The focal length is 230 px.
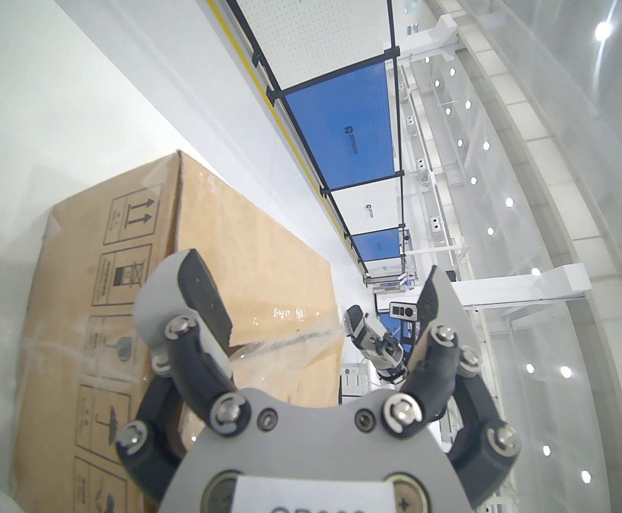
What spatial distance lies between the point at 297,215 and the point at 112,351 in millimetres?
2426

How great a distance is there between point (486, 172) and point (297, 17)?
7.195 meters

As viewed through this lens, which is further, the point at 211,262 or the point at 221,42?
the point at 221,42

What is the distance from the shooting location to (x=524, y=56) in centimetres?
505.2

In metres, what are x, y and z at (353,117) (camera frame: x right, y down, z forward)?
(0.366, -1.414, 2.332)

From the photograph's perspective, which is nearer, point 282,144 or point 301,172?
point 282,144

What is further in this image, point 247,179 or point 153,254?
point 247,179

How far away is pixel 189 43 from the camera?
49.20 inches

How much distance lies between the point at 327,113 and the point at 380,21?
0.846m

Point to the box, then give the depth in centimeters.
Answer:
(112, 273), 13.9 centimeters

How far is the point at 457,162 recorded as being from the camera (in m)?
6.974

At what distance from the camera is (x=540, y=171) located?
540.4cm

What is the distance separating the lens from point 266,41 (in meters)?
1.724

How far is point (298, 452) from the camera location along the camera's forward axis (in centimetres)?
5.7

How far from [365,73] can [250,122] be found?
107.8cm

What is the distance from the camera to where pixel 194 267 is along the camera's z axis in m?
0.089

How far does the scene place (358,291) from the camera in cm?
540.8

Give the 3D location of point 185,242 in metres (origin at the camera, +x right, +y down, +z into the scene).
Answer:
(-0.078, -0.008, 0.135)
